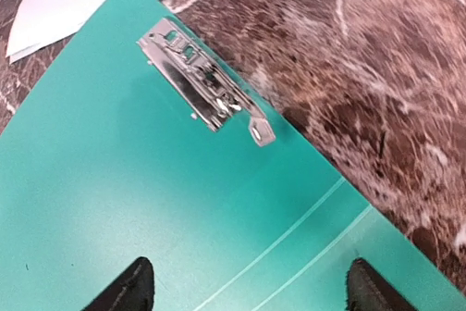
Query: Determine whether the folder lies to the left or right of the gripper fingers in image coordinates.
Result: Left
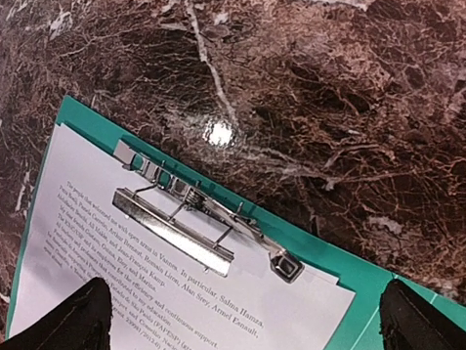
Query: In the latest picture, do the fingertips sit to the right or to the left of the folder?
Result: Left
